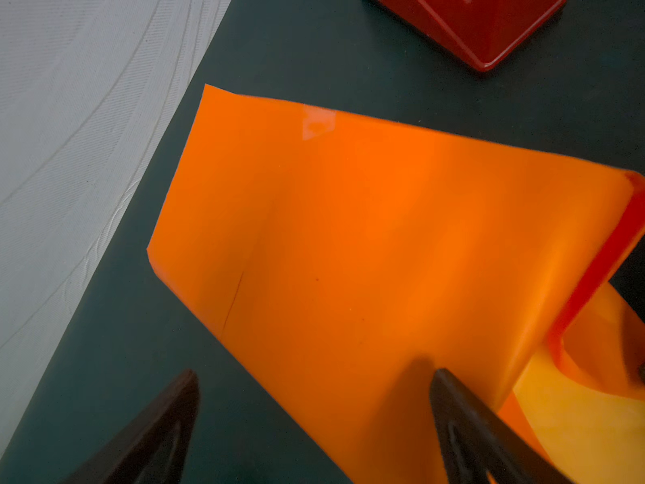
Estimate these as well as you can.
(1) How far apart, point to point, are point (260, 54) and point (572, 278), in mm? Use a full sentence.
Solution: Point (572, 278) lies at a distance from point (260, 54) of about 307 millimeters.
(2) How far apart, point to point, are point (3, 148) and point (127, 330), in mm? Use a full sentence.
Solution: Point (127, 330) lies at a distance from point (3, 148) of about 203 millimeters.
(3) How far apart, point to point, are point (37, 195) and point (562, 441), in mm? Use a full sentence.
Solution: Point (562, 441) lies at a distance from point (37, 195) of about 470 millimeters.
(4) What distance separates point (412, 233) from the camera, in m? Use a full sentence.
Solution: Seen from the camera, point (412, 233) lies at a depth of 0.110 meters.
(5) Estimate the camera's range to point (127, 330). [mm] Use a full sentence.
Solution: Point (127, 330) appears at a camera distance of 286 millimeters.
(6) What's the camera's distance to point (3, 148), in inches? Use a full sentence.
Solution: From where the picture was taken, point (3, 148) is about 9.8 inches away.
